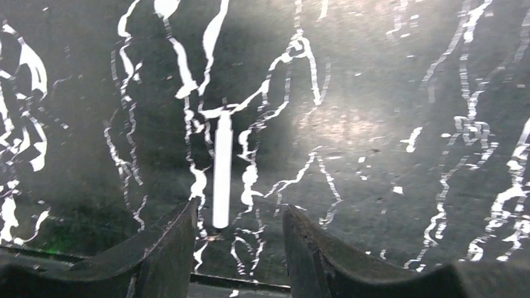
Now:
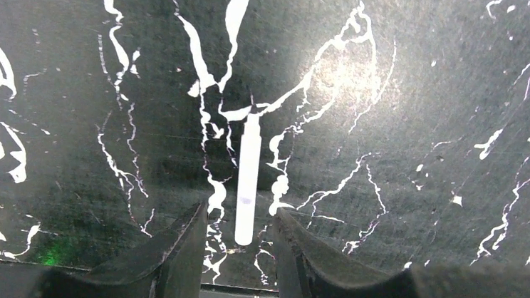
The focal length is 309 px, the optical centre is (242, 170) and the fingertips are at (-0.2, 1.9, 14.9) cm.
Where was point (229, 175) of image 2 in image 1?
[209, 165]
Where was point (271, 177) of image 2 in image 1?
[241, 167]
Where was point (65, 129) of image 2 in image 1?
[80, 124]
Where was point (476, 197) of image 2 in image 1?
[412, 187]
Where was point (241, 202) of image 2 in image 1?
[217, 190]
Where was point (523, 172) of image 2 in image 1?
[446, 164]
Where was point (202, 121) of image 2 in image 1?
[186, 118]
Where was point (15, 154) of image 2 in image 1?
[38, 145]
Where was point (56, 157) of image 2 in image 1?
[70, 148]
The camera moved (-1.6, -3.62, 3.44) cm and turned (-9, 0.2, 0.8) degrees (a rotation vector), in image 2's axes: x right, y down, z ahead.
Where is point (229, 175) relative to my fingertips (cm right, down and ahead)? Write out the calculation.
In image 1: (209, 165)
Lens distortion: small
Corrected for the turn = (209, 165) rotated by (9, -0.2, -0.8) degrees = (207, 116)
Shift in y = 116 - 175 = -59 px
Pixels from centre = 116 - 170 = -54 px
Depth = (focal length · move down - pixels from centre · move ahead) / shift = (309 · (-3.62) - (-54) · 3.44) / (-59) = (-1118.58 - (-185.76)) / (-59) = -932.82 / (-59) = 15.8 cm
Right of the camera = (x - centre x) · depth / focal length = (229 - 242) · 15.8 / 309 = -0.7 cm
Down from the camera = (y - centre y) · depth / focal length = (175 - 170) · 15.8 / 309 = 0.3 cm
Offset = (right, down, depth) - fingertips = (-0.7, 0.3, 15.8) - (-0.2, 1.9, 14.9) = (-0.5, -1.6, 0.9) cm
Would closing now pinch that exact spot? no
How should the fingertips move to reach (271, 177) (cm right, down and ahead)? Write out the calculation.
In image 1: (241, 167)
Lens distortion: small
Corrected for the turn = (241, 167) rotated by (9, -0.2, -0.8) degrees = (240, 118)
Shift in y = 118 - 177 = -59 px
Pixels from centre = 118 - 170 = -52 px
Depth = (focal length · move down - pixels from centre · move ahead) / shift = (309 · (-3.62) - (-52) · 3.44) / (-59) = (-1118.58 - (-178.88)) / (-59) = -939.7 / (-59) = 15.9 cm
Right of the camera = (x - centre x) · depth / focal length = (271 - 242) · 15.9 / 309 = 1.5 cm
Down from the camera = (y - centre y) · depth / focal length = (177 - 170) · 15.9 / 309 = 0.4 cm
Offset = (right, down, depth) - fingertips = (1.5, 0.4, 15.9) - (-0.2, 1.9, 14.9) = (1.7, -1.5, 1.0) cm
Would closing now pinch that exact spot? no
